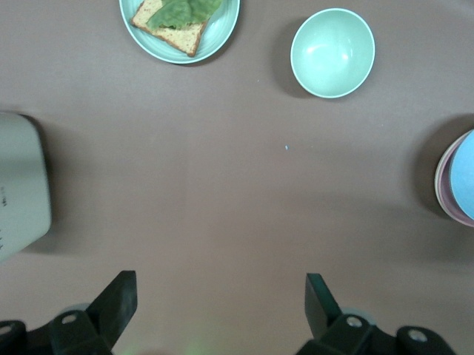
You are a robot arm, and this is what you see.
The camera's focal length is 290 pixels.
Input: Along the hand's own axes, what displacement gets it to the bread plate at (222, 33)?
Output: left by 1.9cm / up by 28.4cm / forward by 34.8cm
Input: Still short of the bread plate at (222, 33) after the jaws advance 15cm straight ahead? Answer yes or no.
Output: yes
